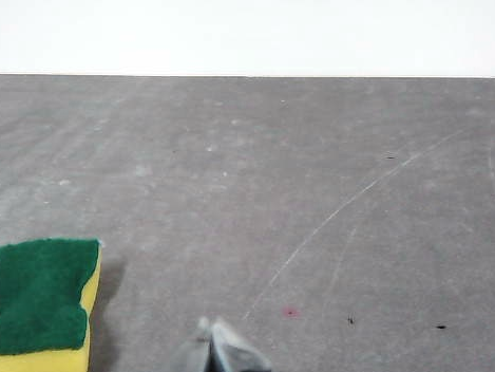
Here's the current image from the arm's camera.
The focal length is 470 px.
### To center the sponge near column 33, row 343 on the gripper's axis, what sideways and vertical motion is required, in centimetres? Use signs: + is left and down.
(+9.0, +6.3)

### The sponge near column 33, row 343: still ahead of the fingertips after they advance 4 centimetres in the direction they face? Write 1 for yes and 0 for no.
1

